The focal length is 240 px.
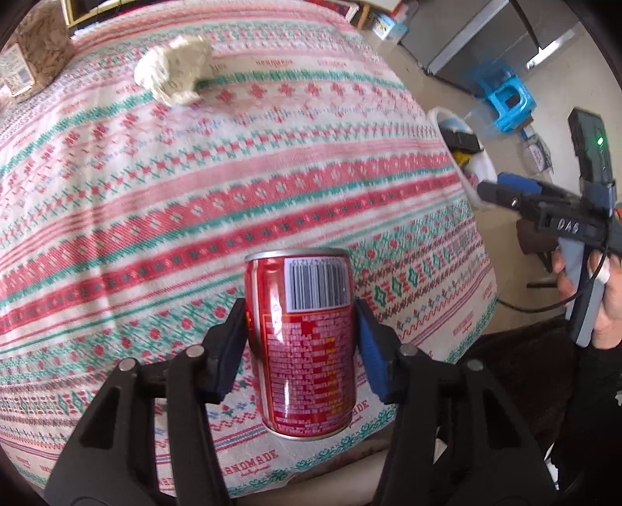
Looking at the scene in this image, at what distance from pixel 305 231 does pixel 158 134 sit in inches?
5.23

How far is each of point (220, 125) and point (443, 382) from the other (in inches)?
7.91

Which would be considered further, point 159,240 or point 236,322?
point 159,240

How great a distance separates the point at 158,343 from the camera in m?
0.114

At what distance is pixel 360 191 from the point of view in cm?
17.9

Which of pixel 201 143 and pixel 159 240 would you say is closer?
pixel 159 240

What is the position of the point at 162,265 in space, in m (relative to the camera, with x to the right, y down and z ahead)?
(-0.083, 0.012, 0.126)

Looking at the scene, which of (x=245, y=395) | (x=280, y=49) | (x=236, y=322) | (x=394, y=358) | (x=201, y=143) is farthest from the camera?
(x=280, y=49)

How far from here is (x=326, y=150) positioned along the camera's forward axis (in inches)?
7.06

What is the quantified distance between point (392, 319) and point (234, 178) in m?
0.150

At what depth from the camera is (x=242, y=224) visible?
0.482 feet

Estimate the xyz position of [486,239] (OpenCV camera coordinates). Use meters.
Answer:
(0.749, -0.022, 0.752)

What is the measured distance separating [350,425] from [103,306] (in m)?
0.178

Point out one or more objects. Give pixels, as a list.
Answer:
- blue plastic stool (509, 99)

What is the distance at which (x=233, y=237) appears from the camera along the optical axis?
0.470ft

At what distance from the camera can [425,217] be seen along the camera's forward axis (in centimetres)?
19.6

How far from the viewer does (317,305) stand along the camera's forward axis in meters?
0.089

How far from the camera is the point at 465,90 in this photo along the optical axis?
1.111m
